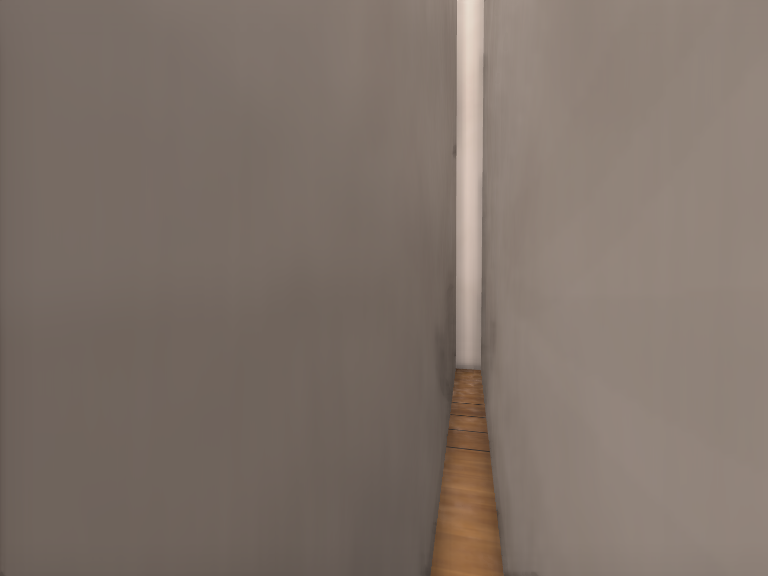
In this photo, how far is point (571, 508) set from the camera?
17.1 cm

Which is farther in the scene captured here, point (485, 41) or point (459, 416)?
point (485, 41)

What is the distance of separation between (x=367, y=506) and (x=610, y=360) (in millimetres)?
136

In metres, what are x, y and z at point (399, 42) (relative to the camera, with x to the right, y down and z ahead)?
(0.011, -0.179, 0.253)

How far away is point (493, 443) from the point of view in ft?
2.280

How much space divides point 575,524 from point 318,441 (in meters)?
0.136

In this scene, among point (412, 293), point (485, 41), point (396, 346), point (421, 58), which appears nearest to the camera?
point (396, 346)

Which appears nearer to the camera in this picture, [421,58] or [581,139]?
[581,139]

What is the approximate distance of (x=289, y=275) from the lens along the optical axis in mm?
100

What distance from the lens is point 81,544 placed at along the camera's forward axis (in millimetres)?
46

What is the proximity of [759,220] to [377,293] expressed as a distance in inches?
6.01

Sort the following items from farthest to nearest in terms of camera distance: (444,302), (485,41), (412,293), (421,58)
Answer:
(485,41) → (444,302) → (421,58) → (412,293)

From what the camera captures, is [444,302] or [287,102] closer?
[287,102]

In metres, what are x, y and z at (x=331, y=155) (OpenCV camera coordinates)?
(-0.020, -0.049, 0.130)

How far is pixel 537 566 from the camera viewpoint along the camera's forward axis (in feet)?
0.832

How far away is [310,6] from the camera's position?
0.367 feet

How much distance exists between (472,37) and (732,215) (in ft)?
5.264

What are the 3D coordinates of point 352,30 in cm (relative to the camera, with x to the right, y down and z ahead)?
(-1.4, -11.3, 15.2)

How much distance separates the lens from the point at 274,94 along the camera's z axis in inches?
3.60

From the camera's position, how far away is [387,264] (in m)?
0.220

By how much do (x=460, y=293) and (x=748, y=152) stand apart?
54.01 inches

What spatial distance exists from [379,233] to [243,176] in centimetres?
12.4

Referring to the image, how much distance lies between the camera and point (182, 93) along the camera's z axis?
0.062 m
